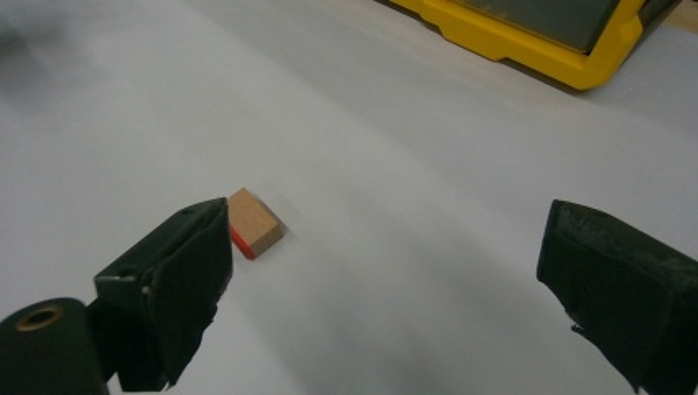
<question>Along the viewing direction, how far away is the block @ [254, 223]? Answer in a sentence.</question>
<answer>It's roughly 7.8 in from the lens.</answer>
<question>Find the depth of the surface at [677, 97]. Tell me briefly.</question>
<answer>9.9 in or so.</answer>
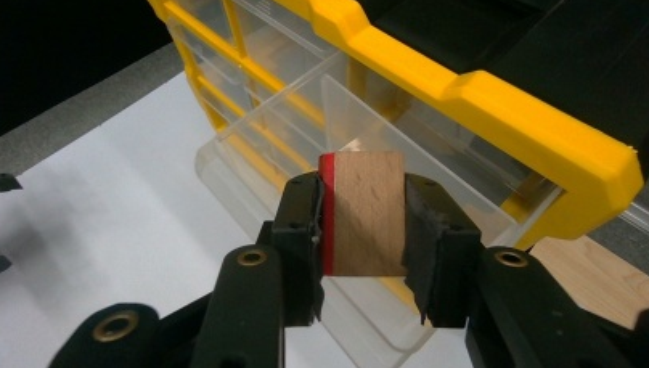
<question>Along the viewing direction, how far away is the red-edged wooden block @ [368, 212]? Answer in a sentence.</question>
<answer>It's roughly 3.7 in from the lens.</answer>
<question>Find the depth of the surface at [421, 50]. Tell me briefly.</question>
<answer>6.4 in or so.</answer>
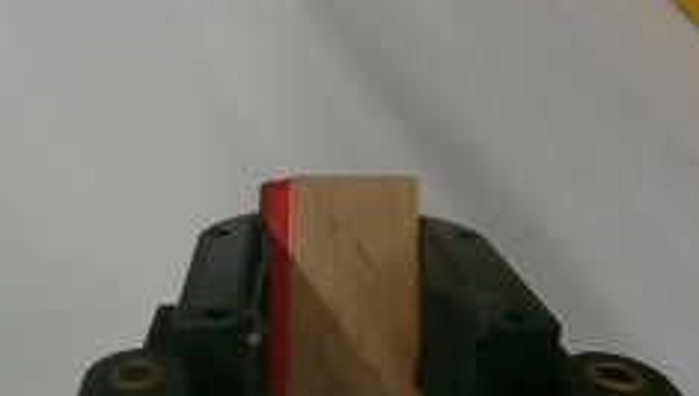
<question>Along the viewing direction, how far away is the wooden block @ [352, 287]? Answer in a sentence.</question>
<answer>It's roughly 3.7 in from the lens.</answer>
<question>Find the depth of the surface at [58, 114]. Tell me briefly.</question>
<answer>9.4 in or so.</answer>
